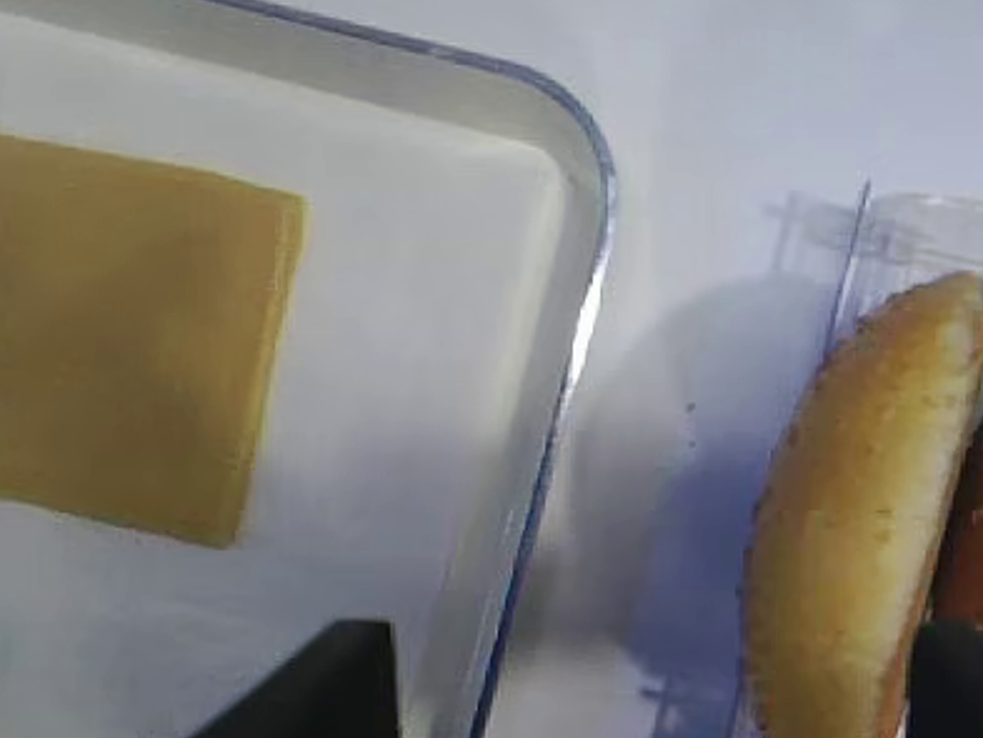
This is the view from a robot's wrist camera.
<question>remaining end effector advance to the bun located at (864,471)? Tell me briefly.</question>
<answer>Estimated 6.2 cm.</answer>
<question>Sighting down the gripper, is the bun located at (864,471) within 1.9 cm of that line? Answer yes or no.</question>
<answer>No</answer>
